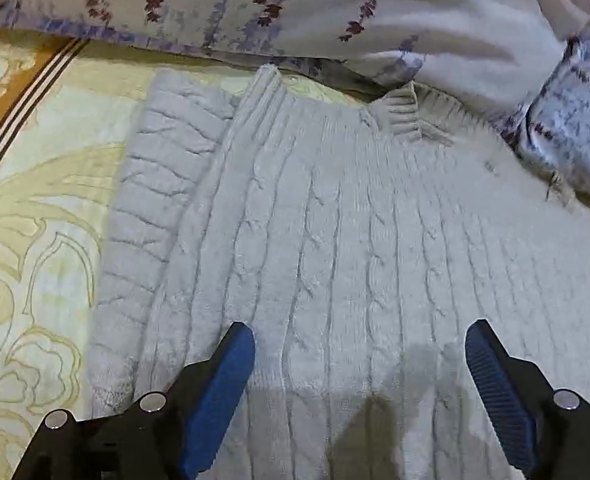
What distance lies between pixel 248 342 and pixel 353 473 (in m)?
0.054

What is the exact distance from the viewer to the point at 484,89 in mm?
207

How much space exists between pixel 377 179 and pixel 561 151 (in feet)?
0.667

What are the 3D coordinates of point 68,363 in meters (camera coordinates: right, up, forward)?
(-0.080, -0.042, 0.104)

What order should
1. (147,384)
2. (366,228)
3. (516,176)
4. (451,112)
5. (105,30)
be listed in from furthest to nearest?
1. (516,176)
2. (451,112)
3. (105,30)
4. (366,228)
5. (147,384)

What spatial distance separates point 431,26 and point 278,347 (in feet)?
0.622

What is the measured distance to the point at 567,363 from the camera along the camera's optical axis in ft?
0.496

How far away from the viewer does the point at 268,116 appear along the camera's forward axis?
0.170 metres

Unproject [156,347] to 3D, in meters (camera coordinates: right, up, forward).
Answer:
(-0.044, -0.033, 0.105)

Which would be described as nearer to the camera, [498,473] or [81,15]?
[498,473]

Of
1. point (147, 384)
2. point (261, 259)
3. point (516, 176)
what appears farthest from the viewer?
point (516, 176)

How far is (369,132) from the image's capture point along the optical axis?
19.9cm

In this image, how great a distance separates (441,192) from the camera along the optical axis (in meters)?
0.191

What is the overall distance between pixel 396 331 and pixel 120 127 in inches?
6.12

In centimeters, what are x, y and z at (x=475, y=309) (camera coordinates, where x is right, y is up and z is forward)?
(8.1, -3.2, 15.0)

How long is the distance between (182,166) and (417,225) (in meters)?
0.110

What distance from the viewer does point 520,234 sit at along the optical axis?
0.656 ft

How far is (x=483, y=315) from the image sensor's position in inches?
5.87

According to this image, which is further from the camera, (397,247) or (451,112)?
(451,112)

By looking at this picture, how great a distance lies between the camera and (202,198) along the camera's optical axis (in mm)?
135

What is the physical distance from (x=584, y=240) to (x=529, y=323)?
0.520 ft

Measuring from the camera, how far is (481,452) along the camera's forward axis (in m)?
0.112
